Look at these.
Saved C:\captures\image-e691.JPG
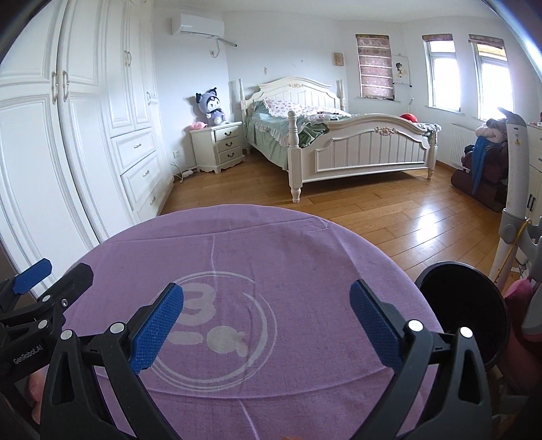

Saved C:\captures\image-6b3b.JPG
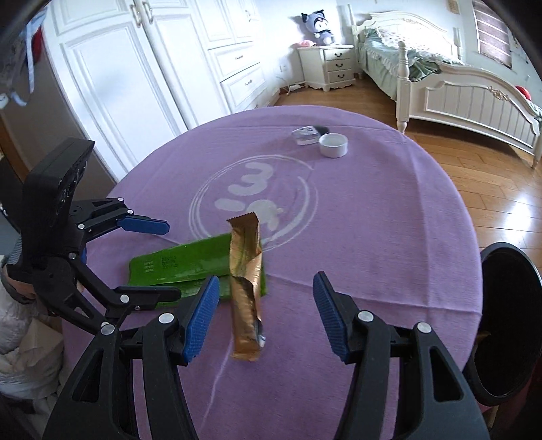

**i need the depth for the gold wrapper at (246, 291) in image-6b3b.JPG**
0.5 ft

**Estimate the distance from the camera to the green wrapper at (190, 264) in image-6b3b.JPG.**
0.6 ft

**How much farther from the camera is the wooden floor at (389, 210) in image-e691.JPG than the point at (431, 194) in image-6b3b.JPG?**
4.1 ft

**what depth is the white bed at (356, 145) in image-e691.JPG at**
5.0 ft

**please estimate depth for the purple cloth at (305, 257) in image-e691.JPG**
0.9 ft

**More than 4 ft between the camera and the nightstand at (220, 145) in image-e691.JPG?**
Yes

